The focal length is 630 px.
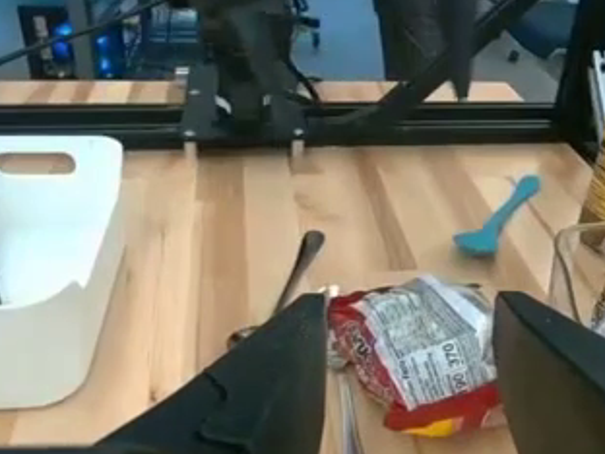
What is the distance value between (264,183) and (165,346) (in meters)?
0.223

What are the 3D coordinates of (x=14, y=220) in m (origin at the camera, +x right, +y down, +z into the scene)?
(-0.220, -0.006, 0.505)

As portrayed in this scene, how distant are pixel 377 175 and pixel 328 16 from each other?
3.369m

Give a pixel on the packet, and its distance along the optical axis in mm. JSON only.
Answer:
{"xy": [408, 357], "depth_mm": 336}

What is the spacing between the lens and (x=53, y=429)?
1.199 ft

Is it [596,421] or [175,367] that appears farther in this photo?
[175,367]

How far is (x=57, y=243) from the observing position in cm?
50.6

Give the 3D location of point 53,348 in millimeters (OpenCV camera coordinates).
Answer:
(-134, 66, 356)

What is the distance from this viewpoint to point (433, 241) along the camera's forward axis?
52.3 centimetres

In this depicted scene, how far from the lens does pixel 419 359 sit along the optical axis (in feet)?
1.090

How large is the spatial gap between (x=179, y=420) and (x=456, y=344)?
28.9cm

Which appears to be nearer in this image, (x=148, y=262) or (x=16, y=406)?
(x=16, y=406)

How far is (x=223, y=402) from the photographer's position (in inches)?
2.69

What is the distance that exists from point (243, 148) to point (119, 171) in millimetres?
209

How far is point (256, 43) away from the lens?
0.280m

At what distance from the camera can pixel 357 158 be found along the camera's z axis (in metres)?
0.648

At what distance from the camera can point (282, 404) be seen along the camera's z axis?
0.070 m

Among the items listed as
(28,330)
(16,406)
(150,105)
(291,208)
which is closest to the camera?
(28,330)
